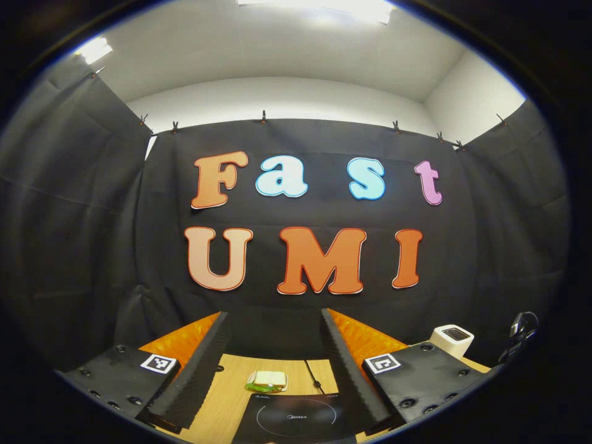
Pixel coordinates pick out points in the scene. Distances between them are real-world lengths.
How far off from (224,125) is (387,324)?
1440 millimetres

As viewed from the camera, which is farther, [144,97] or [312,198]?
[144,97]

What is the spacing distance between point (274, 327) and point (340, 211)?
58.5 cm

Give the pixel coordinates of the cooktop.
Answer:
[296, 419]

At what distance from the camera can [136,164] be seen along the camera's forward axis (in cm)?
72.6

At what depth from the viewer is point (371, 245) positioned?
72.1 cm

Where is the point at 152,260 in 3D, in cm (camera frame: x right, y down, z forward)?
(-62.7, 19.6, 67.6)

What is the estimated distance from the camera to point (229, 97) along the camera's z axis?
5.710 feet

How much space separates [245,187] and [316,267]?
46.4cm

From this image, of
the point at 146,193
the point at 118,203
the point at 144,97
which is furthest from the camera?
the point at 144,97

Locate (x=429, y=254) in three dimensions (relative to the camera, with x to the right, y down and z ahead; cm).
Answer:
(62.5, 16.4, 73.8)

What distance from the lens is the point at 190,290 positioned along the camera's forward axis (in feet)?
2.211

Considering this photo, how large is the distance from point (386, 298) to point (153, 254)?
1040 mm

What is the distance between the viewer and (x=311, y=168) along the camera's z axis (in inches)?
32.12

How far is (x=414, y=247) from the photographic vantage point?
0.731 m

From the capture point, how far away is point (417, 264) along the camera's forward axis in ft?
2.394

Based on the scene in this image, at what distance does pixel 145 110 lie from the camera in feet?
5.551

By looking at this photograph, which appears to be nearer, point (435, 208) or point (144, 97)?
point (435, 208)
